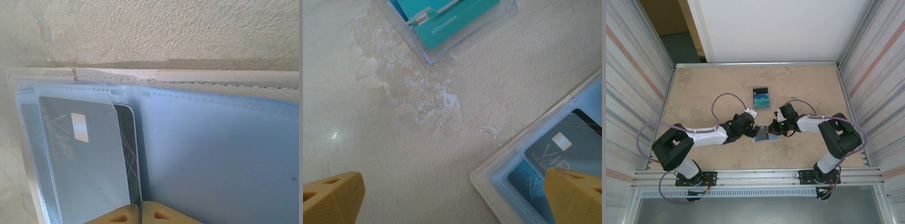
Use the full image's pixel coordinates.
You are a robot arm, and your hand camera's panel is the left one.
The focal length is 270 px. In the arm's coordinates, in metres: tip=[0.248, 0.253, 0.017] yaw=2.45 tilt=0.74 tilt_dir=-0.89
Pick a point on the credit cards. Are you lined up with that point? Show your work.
Credit cards: pixel (84, 162)
Where the gripper would land if lowered vertically: (156, 205)
Error right in the picture ≈ -0.032 m
Error up in the picture ≈ 0.009 m
Picture right, in the arm's axes = (cos(yaw), sin(yaw)) = (cos(2.45), sin(2.45)) = (-0.770, 0.638)
Picture up, in the arm's axes = (-sin(yaw), cos(yaw)) = (-0.638, -0.770)
Move = error right × picture right + error up × picture up = -0.032 × (-0.770, 0.638) + 0.009 × (-0.638, -0.770) = (0.019, -0.027) m
Target = tip + move = (0.248, 0.253) + (0.019, -0.027) = (0.267, 0.226) m
Length of the move = √(0.019² + (-0.027)²) = 0.033 m
Lined up (within 0.02 m)? 0.033 ≥ 0.02, so no
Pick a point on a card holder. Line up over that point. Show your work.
Card holder: pixel (238, 162)
Where the gripper would land if lowered vertically: (156, 205)
Error right in the picture ≈ 0.029 m
Error up in the picture ≈ 0.031 m
Picture right, in the arm's axes = (cos(yaw), sin(yaw)) = (cos(2.45), sin(2.45)) = (-0.770, 0.638)
Picture up, in the arm's axes = (-sin(yaw), cos(yaw)) = (-0.638, -0.770)
Move = error right × picture right + error up × picture up = 0.029 × (-0.770, 0.638) + 0.031 × (-0.638, -0.770) = (-0.042, -0.005) m
Target = tip + move = (0.248, 0.253) + (-0.042, -0.005) = (0.206, 0.248) m
Length of the move = √((-0.042)² + (-0.005)²) = 0.042 m
Lined up before the move (within 0.02 m)? 0.042 ≥ 0.02, so no
